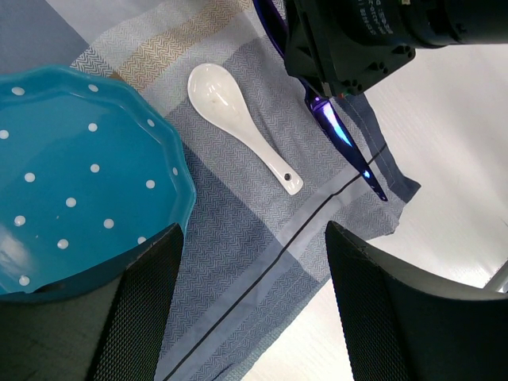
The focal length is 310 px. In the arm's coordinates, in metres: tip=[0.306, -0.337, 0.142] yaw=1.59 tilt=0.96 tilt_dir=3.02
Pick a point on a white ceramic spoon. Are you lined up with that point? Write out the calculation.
White ceramic spoon: pixel (216, 95)
Where the gripper would land, going straight down: (228, 223)
Error right in the picture ≈ -0.010 m
Error up in the picture ≈ 0.106 m
Picture right, in the arm's axes = (cos(yaw), sin(yaw)) = (cos(1.59), sin(1.59)) = (-0.019, 1.000)
Picture up, in the arm's axes = (-sin(yaw), cos(yaw)) = (-1.000, -0.019)
Move = error right × picture right + error up × picture up = -0.010 × (-0.019, 1.000) + 0.106 × (-1.000, -0.019) = (-0.106, -0.012) m
Target = tip + move = (0.306, -0.337) + (-0.106, -0.012) = (0.200, -0.349) m
Length of the move = √((-0.106)² + (-0.012)²) = 0.107 m
Lined up (within 0.02 m)? 0.107 ≥ 0.02, so no
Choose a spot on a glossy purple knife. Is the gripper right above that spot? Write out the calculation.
Glossy purple knife: pixel (327, 118)
Where the gripper would land, going straight down: (228, 223)
Error right in the picture ≈ 0.084 m
Error up in the picture ≈ 0.087 m
Picture right, in the arm's axes = (cos(yaw), sin(yaw)) = (cos(1.59), sin(1.59)) = (-0.019, 1.000)
Picture up, in the arm's axes = (-sin(yaw), cos(yaw)) = (-1.000, -0.019)
Move = error right × picture right + error up × picture up = 0.084 × (-0.019, 1.000) + 0.087 × (-1.000, -0.019) = (-0.089, 0.082) m
Target = tip + move = (0.306, -0.337) + (-0.089, 0.082) = (0.217, -0.255) m
Length of the move = √((-0.089)² + 0.082²) = 0.121 m
Lined up (within 0.02 m)? 0.121 ≥ 0.02, so no
